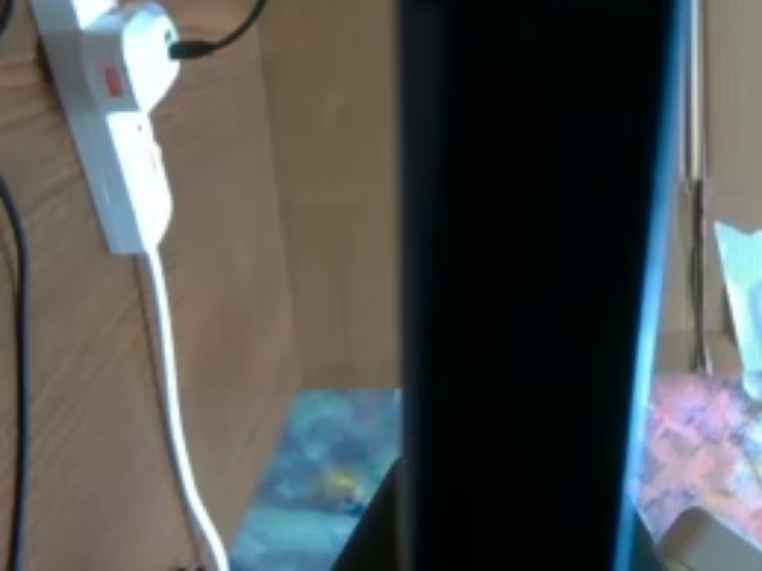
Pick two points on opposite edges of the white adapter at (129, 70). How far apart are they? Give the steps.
Physical span ≈ 6.0 cm
Edge pixels: (61, 92), (167, 59)
Apparent span = √((167 − 61)² + (92 − 59)²) = 111 px
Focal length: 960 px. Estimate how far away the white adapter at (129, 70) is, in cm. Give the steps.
Distance = focal length × physical span ÷ apparent span = 960 × 6.0 ÷ 111 = 51.9 cm
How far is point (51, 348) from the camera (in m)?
0.504
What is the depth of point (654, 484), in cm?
110.3
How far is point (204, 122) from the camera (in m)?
0.780
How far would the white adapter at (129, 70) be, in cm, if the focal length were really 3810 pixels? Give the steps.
Distance = focal length × physical span ÷ apparent span = 3810 × 6.0 ÷ 111 = 205.9 cm
